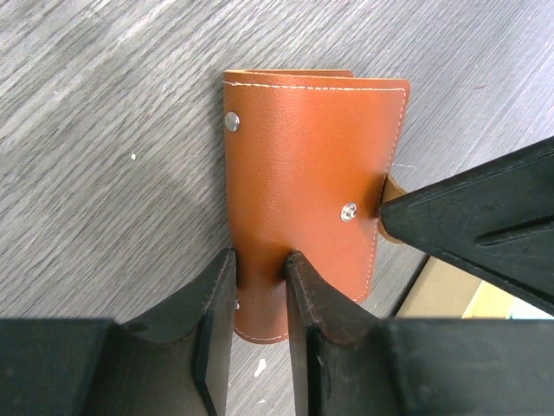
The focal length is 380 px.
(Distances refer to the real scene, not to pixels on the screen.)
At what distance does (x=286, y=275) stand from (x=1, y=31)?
11.0cm

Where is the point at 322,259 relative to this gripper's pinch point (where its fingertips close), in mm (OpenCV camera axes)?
(26, 2, 7)

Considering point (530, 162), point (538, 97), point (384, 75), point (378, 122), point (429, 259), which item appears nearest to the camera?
point (530, 162)

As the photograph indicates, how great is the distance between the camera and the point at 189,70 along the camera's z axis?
125 millimetres

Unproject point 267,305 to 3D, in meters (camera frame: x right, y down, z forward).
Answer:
(-0.004, 0.038, 0.145)

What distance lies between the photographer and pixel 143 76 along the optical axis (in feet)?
0.38

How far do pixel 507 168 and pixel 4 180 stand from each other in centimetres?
14.7

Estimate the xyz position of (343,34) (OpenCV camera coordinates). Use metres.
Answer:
(0.028, -0.075, 0.162)

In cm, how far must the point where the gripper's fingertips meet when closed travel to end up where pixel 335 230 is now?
3.3

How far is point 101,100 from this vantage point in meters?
0.11

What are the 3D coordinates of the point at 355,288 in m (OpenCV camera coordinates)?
(0.037, 0.038, 0.179)

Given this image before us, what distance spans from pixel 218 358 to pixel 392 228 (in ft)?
0.27

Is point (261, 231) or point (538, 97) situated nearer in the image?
point (261, 231)

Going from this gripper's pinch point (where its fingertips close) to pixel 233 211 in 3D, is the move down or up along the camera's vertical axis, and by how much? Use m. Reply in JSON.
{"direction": "up", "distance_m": 0.018}

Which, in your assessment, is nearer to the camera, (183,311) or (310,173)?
(183,311)

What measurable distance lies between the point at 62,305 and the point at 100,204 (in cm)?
3.7

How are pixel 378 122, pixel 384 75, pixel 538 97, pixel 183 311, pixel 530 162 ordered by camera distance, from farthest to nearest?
pixel 538 97
pixel 384 75
pixel 378 122
pixel 530 162
pixel 183 311

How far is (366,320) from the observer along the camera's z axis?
0.258 ft

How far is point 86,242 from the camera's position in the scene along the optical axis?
12.2cm

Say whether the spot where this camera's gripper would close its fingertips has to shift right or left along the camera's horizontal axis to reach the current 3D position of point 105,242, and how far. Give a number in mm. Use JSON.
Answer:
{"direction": "left", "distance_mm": 51}

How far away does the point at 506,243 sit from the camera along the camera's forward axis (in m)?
0.12

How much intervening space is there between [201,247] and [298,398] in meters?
0.07

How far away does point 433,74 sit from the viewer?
213 millimetres

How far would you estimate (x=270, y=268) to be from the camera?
140 millimetres

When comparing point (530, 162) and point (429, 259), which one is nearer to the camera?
point (530, 162)

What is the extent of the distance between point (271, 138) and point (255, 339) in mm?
81

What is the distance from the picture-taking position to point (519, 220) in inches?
4.62
